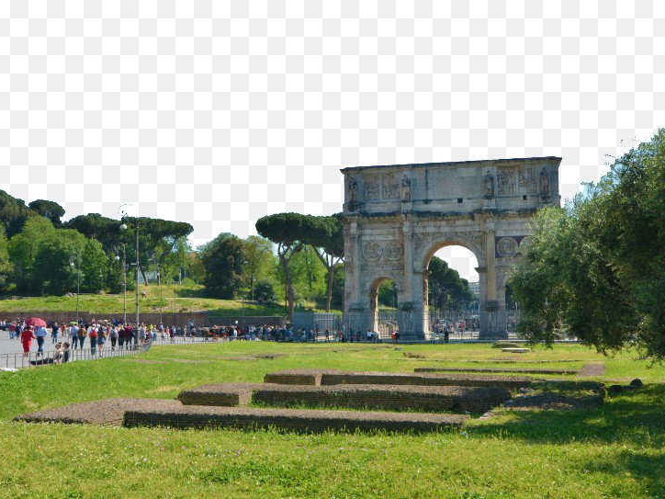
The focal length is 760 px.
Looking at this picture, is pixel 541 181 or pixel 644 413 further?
pixel 541 181

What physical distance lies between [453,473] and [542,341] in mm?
13848

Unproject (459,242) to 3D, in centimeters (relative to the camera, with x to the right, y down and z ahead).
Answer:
(835, -48, 4951)

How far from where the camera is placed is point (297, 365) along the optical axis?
2494 cm

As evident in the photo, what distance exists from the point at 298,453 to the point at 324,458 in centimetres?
46

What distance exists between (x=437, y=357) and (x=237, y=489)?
23452 millimetres

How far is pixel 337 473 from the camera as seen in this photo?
8.35m

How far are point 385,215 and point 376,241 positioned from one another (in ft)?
6.52

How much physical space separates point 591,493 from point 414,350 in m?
28.8

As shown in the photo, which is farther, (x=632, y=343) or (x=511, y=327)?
(x=511, y=327)

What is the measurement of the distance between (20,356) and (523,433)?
72.9 feet

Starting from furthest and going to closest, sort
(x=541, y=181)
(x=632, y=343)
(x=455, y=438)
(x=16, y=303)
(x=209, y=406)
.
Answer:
(x=16, y=303)
(x=541, y=181)
(x=632, y=343)
(x=209, y=406)
(x=455, y=438)

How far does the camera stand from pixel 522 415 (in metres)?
12.6

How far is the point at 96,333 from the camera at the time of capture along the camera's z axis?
116 feet

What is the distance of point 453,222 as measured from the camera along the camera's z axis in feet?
161

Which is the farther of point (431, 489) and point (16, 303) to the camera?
point (16, 303)

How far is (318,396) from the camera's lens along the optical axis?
1482 centimetres

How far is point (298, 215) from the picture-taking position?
67.6m

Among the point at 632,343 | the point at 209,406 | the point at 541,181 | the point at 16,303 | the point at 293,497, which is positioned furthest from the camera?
the point at 16,303

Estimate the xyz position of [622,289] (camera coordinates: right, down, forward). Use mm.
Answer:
(6478, 883, 16777)

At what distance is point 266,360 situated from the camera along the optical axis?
2725 cm

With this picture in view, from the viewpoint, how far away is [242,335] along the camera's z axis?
51.8 metres

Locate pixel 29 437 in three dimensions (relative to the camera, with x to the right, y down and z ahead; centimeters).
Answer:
(-396, 246, 1000)
